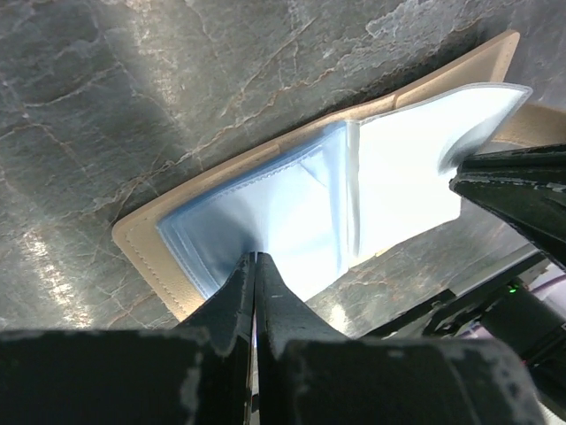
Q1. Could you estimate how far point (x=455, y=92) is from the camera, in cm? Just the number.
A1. 14.4

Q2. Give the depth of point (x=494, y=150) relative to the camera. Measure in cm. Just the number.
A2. 21.5

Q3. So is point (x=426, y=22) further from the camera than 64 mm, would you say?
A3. yes

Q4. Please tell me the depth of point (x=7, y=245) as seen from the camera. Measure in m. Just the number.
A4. 0.098

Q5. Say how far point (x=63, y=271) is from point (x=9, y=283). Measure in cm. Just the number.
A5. 1.4

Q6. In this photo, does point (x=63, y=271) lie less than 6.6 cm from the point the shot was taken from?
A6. no

